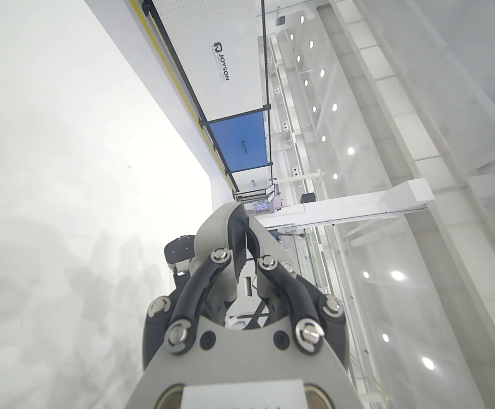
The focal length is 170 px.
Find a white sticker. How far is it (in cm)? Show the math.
Position in the image: (273, 394)
Endpoints: (183, 394), (304, 394)
Size in the image = 304 - 183 = 121 px
Real size ≈ 3.3 cm
Distance = focal length × real size / size in the image = 170 × 3.3 / 121 = 4.6 cm
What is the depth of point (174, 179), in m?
0.45
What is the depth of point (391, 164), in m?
3.49
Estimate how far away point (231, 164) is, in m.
3.47
